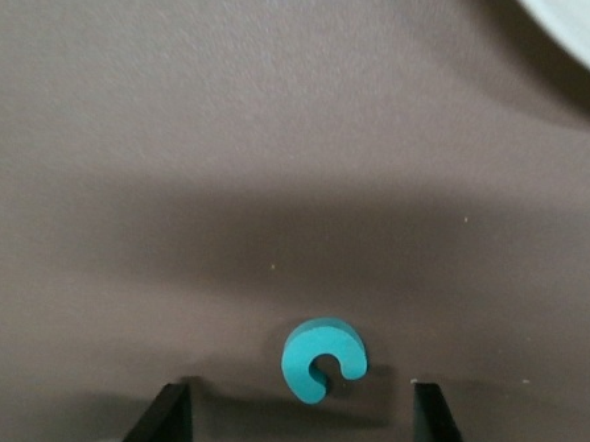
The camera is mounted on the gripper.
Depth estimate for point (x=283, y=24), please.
Depth: 141mm.
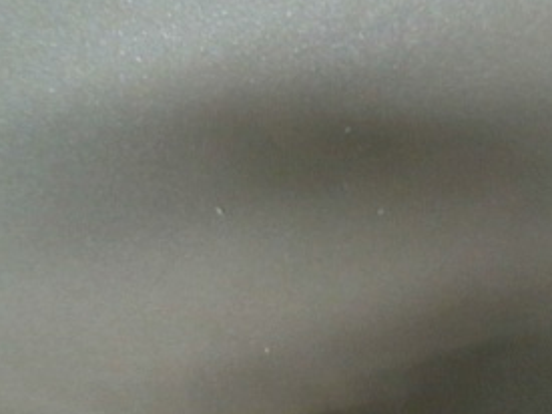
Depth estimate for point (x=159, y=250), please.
Depth: 155mm.
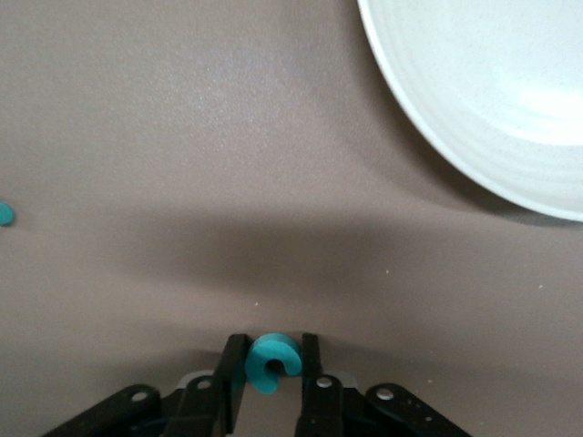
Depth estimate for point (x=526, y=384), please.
Depth: 167mm.
